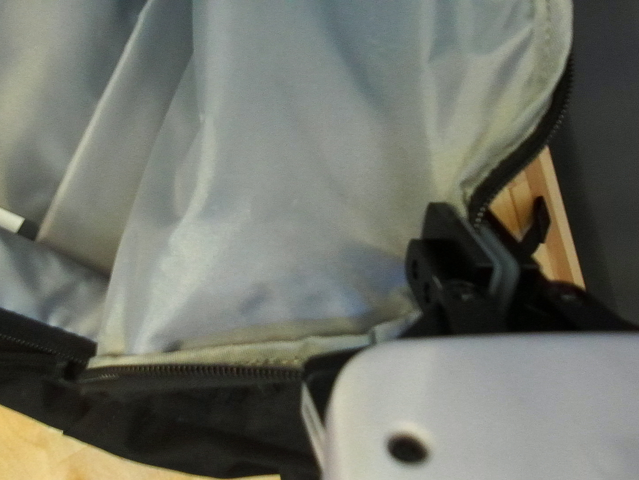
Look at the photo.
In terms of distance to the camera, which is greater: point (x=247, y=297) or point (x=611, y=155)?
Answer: It would be point (x=611, y=155).
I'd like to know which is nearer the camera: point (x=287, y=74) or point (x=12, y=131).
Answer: Point (x=287, y=74).
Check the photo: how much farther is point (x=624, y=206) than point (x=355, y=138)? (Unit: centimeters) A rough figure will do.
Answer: That's about 44cm.
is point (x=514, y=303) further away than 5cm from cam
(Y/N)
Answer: Y
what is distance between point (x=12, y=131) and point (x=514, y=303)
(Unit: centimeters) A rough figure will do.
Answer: I'd say 23cm.
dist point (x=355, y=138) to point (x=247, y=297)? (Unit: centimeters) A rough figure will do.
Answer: 6cm
